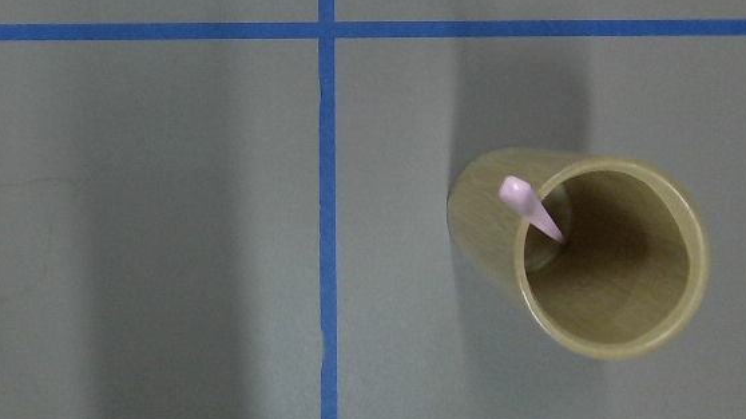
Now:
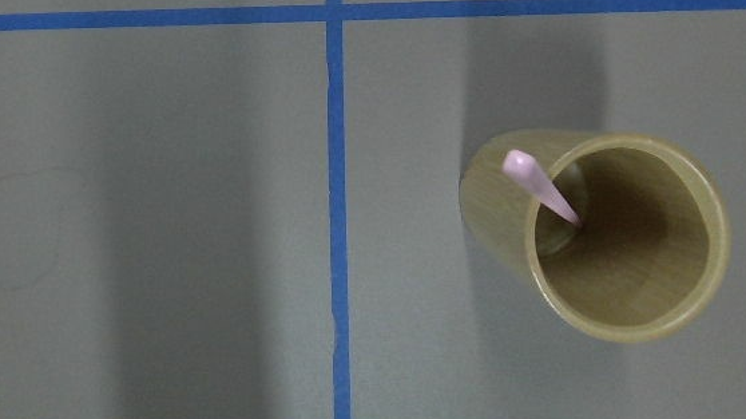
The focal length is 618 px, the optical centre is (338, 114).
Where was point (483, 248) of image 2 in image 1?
[469, 264]
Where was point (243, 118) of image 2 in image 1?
[235, 133]
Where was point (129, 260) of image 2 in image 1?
[117, 273]
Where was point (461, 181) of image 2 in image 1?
[449, 198]
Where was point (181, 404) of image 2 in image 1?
[167, 418]
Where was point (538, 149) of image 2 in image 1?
[527, 170]
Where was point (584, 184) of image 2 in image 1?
[569, 202]
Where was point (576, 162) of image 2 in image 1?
[563, 183]
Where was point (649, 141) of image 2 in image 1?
[633, 164]
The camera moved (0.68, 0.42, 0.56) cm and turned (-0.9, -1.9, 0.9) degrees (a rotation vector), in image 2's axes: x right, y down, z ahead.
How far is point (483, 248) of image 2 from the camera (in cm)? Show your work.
In image 1: (469, 264)
Lens distortion: small
Corrected for the turn = (469, 264) rotated by (0.9, 1.9, -0.9) degrees = (492, 253)
Parallax in x = 492 − 483 = 9 px, too small to triangulate
Depth ≈ 36.7 cm
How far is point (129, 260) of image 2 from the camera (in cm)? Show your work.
In image 1: (117, 273)
Lens distortion: small
Corrected for the turn = (117, 273) rotated by (0.9, 1.9, -0.9) degrees = (143, 264)
Parallax in x = 143 − 129 = 14 px
Pixels from centre = 143 − 338 = -195 px
Depth = (focal length × move right − pixels from centre × move ahead) / parallax = (618 × 0.68 − (-195) × 0.56) / 14 = (420.24 − (-109.2)) / 14 = 529.44 / 14 = 37.8 cm
